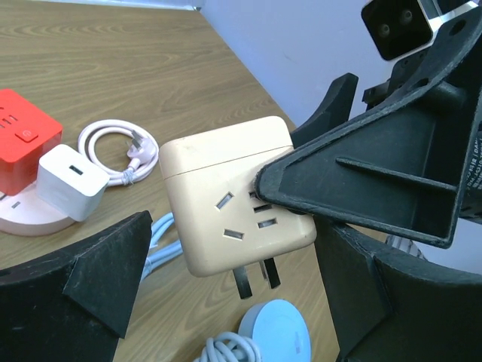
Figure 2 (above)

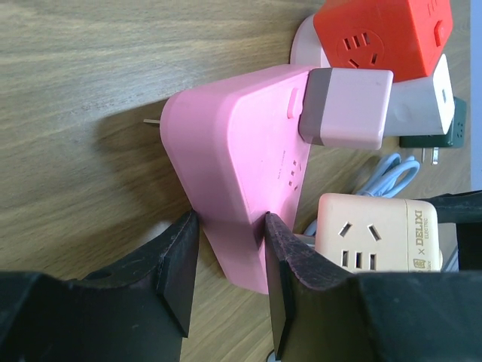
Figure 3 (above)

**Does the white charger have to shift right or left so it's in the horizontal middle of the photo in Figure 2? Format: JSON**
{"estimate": "right"}

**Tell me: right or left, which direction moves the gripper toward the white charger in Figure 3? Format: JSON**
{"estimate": "right"}

